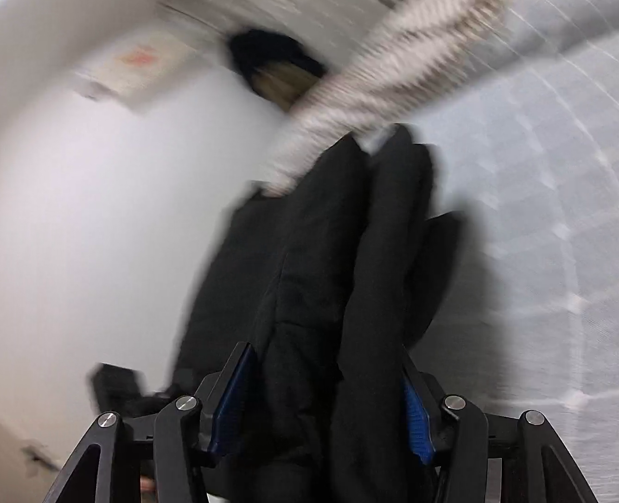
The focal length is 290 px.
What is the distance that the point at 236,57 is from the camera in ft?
5.398

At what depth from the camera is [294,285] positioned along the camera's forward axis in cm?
13.8

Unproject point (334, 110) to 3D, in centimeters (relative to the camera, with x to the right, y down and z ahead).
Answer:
(6.7, -40.0, 73.7)

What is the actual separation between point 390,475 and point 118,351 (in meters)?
1.354

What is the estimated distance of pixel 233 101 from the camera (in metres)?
1.757

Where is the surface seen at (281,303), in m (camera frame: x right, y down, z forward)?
(-0.013, 0.025, 0.133)

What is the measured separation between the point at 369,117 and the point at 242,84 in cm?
158.8

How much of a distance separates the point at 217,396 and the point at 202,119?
186.5cm

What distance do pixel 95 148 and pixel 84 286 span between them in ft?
2.493

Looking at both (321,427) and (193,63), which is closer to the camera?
(321,427)

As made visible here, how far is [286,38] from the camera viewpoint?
68.05 inches

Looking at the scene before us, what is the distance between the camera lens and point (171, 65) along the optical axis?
1.539 metres

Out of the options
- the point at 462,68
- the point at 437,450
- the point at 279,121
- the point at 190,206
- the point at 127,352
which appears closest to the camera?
the point at 437,450

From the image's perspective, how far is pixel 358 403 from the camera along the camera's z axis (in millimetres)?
88

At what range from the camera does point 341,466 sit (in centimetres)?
7.8

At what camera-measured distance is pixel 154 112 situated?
141.4cm

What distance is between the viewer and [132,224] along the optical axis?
1216 millimetres

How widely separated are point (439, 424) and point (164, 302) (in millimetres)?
1364

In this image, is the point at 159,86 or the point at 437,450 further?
the point at 159,86

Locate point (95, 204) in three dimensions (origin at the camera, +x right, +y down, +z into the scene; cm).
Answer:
(-107.0, -25.4, 112.5)

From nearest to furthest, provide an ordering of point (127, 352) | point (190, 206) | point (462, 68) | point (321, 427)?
point (321, 427)
point (462, 68)
point (127, 352)
point (190, 206)

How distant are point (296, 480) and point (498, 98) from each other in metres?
0.542
